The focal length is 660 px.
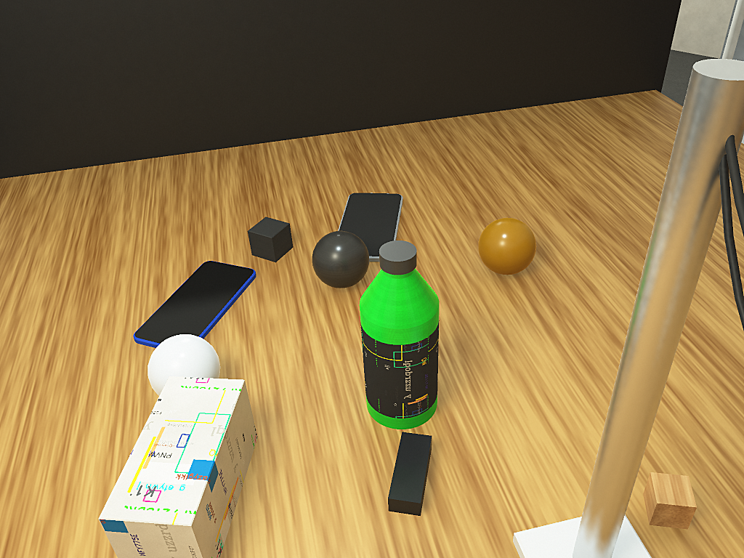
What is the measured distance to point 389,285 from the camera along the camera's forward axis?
1.727 ft

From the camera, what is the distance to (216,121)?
1.072 metres

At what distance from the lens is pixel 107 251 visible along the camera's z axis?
2.827ft

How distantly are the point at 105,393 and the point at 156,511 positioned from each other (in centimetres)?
23.5

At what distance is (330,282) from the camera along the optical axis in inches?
29.40

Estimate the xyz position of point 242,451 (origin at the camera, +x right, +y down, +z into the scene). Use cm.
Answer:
(-10.9, 14.5, 55.4)

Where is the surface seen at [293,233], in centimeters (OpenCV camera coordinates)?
(-10.5, -6.1, 87.7)

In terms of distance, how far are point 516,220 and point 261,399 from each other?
1.150 ft

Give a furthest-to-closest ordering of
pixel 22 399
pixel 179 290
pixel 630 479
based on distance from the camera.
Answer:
pixel 179 290
pixel 22 399
pixel 630 479

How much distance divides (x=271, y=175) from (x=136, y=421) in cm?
49.5

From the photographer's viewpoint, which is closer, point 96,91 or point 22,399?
point 22,399

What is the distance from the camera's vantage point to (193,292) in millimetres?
768

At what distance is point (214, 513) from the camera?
49.1cm

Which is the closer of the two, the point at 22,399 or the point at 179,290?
the point at 22,399

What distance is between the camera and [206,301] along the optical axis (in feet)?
2.473

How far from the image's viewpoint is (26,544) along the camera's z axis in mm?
523

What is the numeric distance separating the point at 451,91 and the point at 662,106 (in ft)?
1.237
